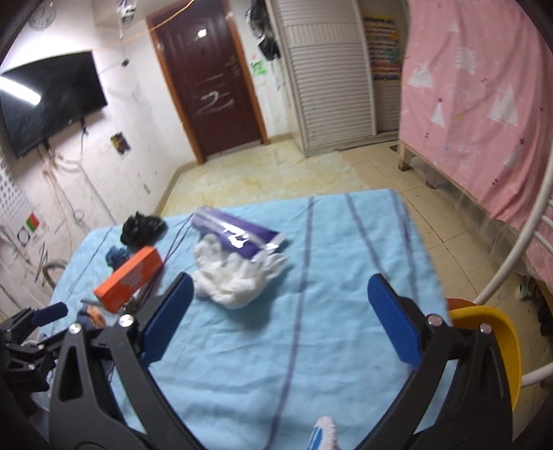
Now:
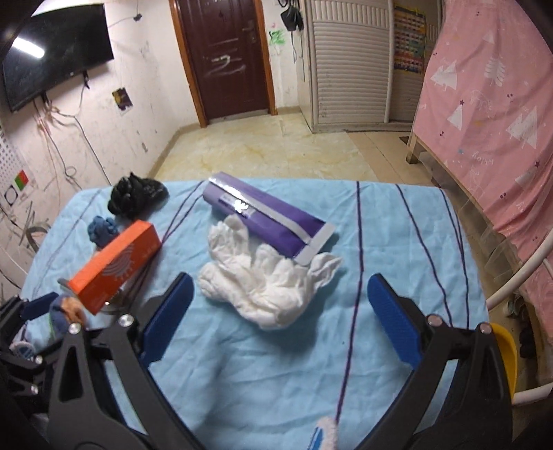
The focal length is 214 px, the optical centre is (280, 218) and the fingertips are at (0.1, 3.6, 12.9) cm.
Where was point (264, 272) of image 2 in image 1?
[230, 270]
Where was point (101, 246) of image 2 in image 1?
[117, 268]
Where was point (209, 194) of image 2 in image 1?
[195, 223]
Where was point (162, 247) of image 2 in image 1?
[164, 265]
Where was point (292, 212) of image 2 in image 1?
[253, 228]
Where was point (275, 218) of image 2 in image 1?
[240, 233]
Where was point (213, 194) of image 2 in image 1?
[198, 222]
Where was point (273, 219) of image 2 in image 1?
[239, 234]
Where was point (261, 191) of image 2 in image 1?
[232, 216]
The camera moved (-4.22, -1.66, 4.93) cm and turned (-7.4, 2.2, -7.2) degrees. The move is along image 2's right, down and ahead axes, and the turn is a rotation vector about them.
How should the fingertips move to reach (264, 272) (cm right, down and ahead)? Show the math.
In image 1: (230, 270)
Lens distortion: small
Without the rotation = (230, 270) rotated by (7.4, -2.2, 7.2) degrees = (218, 235)
Disparity in x = 218 - 264 = -46 px
Pixels from centre = 218 - 280 = -62 px
Depth = (focal length * move right - pixels from centre * move ahead) / disparity = (214 * (-4.22) - (-62) * 4.93) / (-46) = (-903.08 - (-305.66)) / (-46) = -597.42 / (-46) = 13.0 cm
Right of the camera = (x - centre x) * depth / focal length = (264 - 280) * 13.0 / 214 = -1.0 cm
Down from the camera = (y - centre y) * depth / focal length = (272 - 218) * 13.0 / 214 = 3.3 cm
Offset = (right, down, depth) - fingertips = (-1.0, 3.3, 13.0) - (0.1, 3.6, 12.9) = (-1.1, -0.3, 0.1) cm
If I closed now, would that point be between the fingertips? yes
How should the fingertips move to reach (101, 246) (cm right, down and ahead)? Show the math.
In image 1: (117, 268)
Lens distortion: too large to triangulate
Depth: about 16.1 cm
Right of the camera: about -18.4 cm
Down from the camera: about 2.9 cm
Offset = (right, down, depth) - fingertips = (-18.4, 2.9, 16.1) - (0.1, 3.6, 12.9) = (-18.5, -0.7, 3.2) cm
If I closed now, would that point be between the fingertips? no
